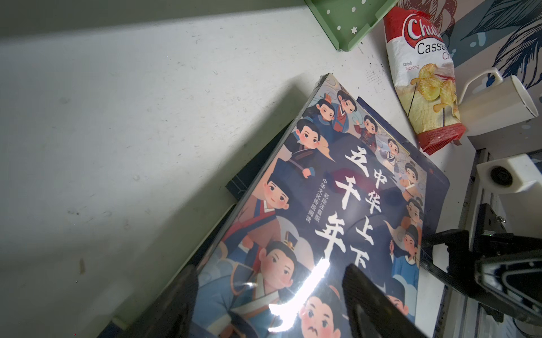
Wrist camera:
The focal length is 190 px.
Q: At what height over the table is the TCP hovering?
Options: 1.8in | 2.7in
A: 2.7in
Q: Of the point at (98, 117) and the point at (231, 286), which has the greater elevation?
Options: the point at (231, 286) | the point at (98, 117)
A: the point at (231, 286)
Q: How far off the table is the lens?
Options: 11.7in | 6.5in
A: 6.5in
